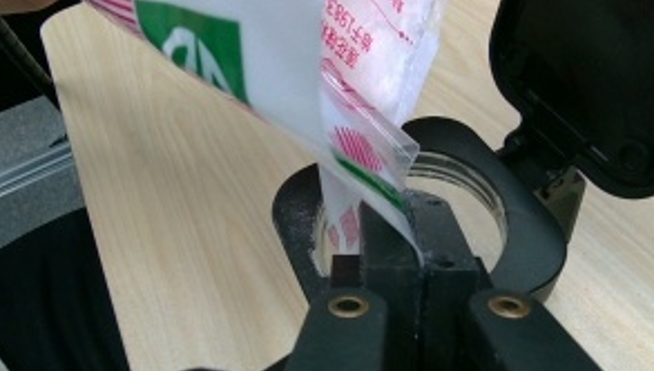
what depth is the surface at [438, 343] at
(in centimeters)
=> 8.0 cm
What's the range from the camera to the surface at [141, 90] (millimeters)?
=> 352 mm
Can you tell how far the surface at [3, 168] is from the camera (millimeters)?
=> 1343 mm
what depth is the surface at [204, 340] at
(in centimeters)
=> 22.2 cm
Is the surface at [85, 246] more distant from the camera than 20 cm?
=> Yes
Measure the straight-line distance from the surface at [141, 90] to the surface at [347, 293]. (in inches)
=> 12.5 in
